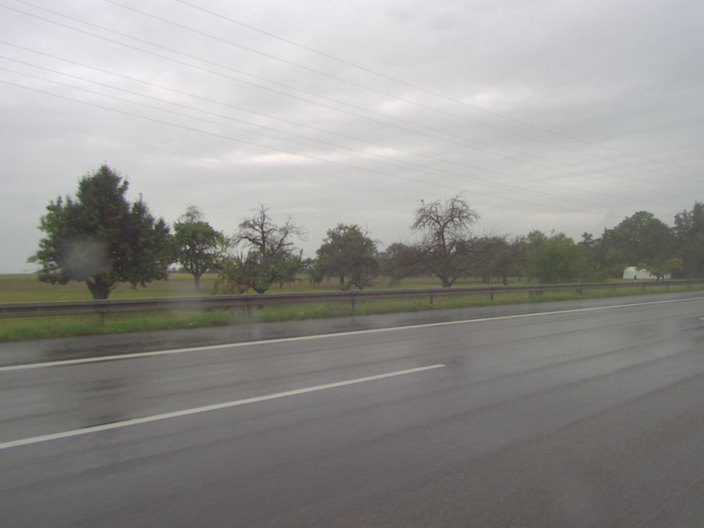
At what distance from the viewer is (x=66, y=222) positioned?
1088 inches

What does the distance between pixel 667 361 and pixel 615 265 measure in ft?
203

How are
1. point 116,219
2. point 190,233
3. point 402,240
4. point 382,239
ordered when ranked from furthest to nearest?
point 190,233, point 402,240, point 382,239, point 116,219

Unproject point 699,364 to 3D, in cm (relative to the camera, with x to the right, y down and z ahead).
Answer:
(523, 146, 799)

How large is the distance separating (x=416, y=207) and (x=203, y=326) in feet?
114

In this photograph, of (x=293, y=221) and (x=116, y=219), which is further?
(x=293, y=221)

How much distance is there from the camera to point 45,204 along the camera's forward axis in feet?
87.8

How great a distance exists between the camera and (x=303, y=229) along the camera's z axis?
115 ft

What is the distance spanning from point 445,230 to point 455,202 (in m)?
2.64

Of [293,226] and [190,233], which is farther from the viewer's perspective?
[190,233]

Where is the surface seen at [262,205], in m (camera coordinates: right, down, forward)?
(-5.71, -3.62, 33.63)

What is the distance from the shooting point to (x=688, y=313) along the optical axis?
16673 millimetres

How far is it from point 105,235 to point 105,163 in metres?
3.95

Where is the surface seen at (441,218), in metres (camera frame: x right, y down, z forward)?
(8.18, -3.98, 48.21)

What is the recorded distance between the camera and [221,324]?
45.1 feet

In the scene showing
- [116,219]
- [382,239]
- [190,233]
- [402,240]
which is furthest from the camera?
[190,233]

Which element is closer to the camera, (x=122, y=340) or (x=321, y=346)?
(x=321, y=346)

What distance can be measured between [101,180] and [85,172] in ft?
5.88

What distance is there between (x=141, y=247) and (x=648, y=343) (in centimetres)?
2626

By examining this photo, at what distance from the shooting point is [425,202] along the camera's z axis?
47.6 metres

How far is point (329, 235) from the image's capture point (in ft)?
224

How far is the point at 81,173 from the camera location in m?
29.0

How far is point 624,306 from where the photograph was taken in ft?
62.8
